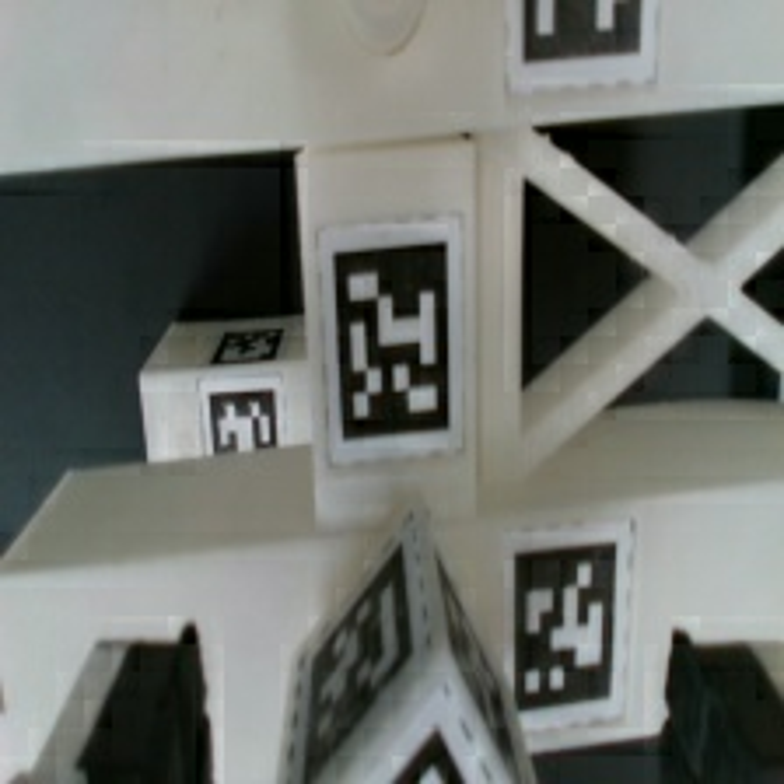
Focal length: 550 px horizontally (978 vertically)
- What would you say the width of the black-and-white square tag at pixel (393, 292) is, in centimetres?
= 2.4
- Which one's nearer, the small tagged white chair block at pixel (208, 386) or the black-and-white square tag at pixel (393, 292)?
= black-and-white square tag
